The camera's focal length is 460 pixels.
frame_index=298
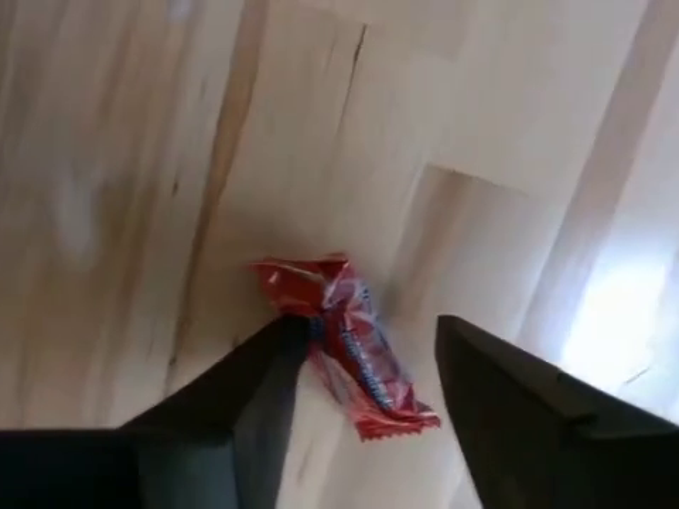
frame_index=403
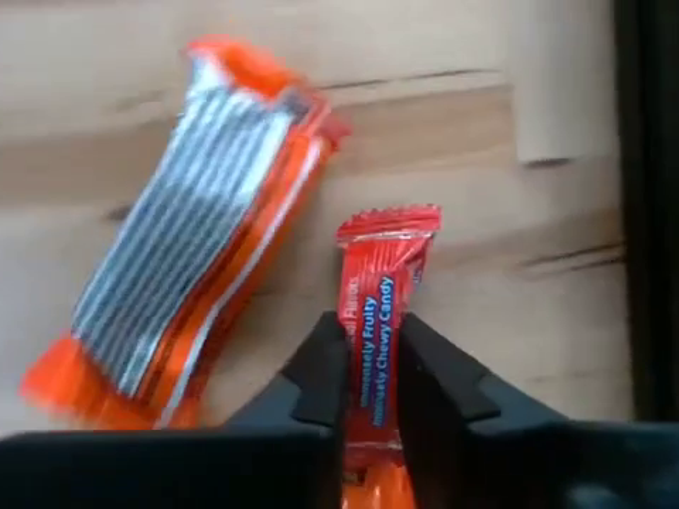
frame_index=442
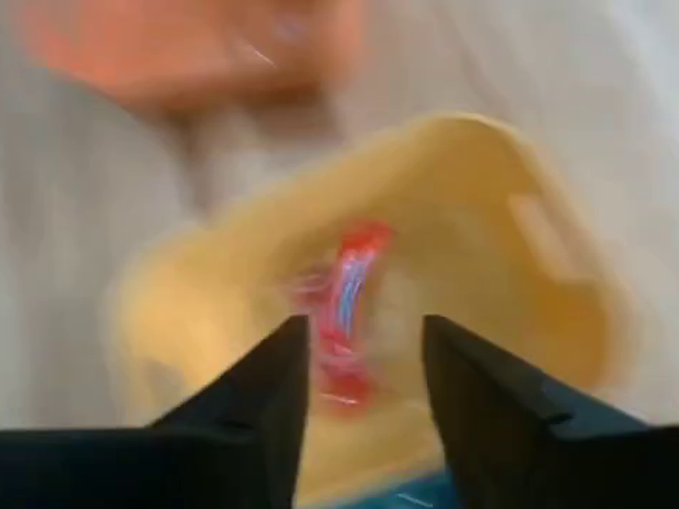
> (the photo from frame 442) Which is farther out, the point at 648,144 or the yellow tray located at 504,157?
point at 648,144
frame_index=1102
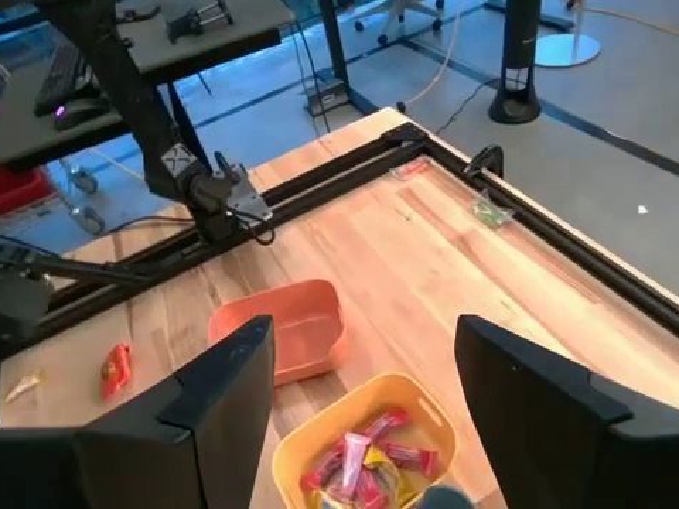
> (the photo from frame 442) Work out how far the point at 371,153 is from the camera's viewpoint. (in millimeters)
169
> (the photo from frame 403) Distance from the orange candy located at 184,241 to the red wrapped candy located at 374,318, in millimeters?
43
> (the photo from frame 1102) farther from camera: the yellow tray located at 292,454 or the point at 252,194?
point at 252,194
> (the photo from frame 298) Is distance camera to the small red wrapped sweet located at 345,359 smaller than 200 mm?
Yes
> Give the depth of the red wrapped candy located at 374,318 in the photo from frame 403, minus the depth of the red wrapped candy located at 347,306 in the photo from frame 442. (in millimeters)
-96
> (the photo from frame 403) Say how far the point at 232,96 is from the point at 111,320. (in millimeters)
53
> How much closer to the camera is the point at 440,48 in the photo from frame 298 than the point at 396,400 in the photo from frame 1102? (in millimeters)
365
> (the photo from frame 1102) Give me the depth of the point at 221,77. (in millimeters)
3378
